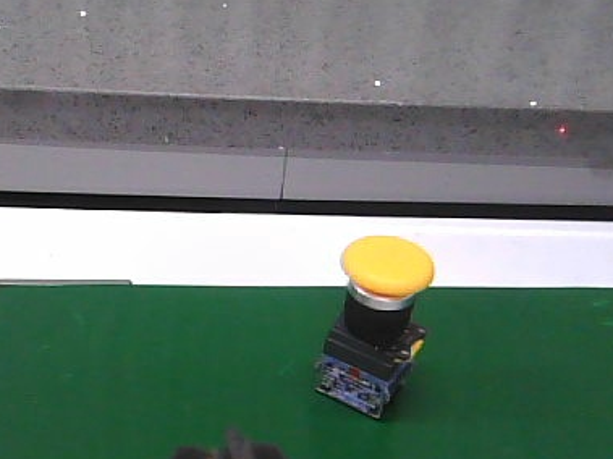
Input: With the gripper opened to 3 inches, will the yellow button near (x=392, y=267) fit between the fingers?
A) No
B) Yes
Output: B) Yes
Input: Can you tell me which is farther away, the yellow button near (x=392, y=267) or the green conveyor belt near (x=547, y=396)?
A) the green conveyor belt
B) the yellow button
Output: A) the green conveyor belt
